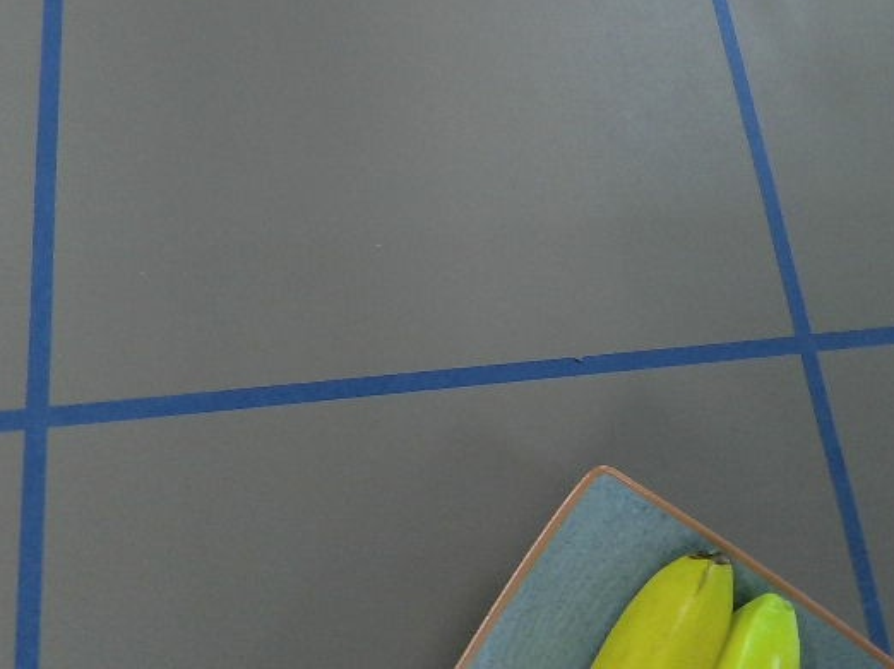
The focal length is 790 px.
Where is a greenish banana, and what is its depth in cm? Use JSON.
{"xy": [762, 642], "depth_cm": 32.5}
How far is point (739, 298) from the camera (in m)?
0.454
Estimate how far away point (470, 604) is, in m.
0.381
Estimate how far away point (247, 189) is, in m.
0.428
